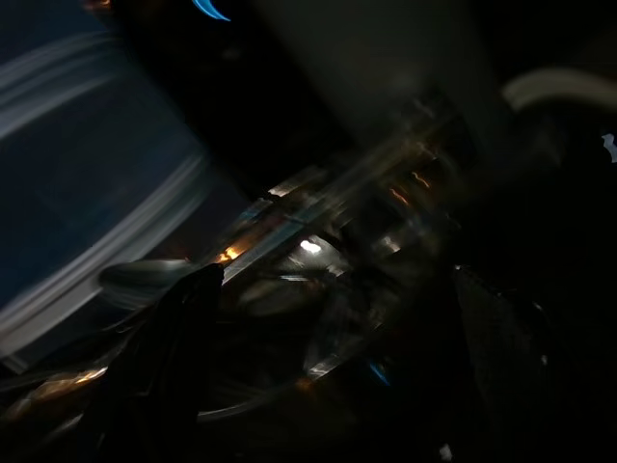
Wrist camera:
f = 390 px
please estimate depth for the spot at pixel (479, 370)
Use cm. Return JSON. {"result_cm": 9.3}
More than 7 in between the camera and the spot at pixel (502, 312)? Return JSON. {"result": false}
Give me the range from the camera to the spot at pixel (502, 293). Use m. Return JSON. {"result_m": 0.085}
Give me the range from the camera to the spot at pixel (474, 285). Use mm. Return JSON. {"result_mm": 96}
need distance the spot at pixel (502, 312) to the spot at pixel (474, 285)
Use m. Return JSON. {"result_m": 0.014}
